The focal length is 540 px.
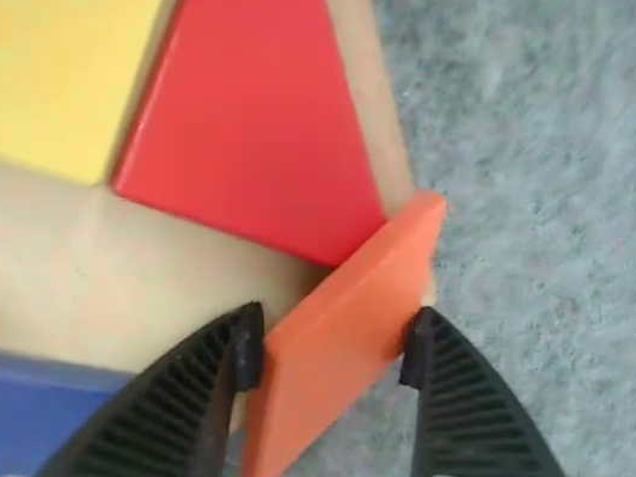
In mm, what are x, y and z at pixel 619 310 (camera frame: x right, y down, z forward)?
(109, 26, 204)

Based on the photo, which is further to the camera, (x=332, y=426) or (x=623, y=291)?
(x=623, y=291)

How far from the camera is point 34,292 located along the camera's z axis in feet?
0.335

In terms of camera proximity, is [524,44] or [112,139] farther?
[524,44]

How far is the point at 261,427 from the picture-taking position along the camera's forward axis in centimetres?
11.7

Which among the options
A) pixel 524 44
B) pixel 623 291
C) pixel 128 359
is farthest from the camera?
pixel 623 291

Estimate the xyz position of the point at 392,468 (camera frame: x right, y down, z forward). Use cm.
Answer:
(2.2, 6.9, 16.6)

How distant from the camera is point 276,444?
0.390 feet

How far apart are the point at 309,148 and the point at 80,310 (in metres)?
0.057

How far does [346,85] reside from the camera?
0.379 feet

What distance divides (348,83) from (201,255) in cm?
4.9

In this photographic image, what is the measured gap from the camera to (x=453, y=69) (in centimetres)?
13.9

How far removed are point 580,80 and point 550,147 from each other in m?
0.021

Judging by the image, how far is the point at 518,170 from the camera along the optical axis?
159 mm

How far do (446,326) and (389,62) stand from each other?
0.062 metres

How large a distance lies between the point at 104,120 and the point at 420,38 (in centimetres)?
7.9

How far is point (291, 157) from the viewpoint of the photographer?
0.112 meters

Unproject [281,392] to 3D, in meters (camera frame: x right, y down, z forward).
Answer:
(-0.008, 0.032, 0.114)

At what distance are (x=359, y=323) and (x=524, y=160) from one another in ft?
0.248

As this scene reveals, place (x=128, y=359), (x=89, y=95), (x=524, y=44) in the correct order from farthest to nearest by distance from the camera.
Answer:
(x=524, y=44), (x=128, y=359), (x=89, y=95)

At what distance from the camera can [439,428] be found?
92mm

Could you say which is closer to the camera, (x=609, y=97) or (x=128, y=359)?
(x=128, y=359)

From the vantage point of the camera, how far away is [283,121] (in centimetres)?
10.9
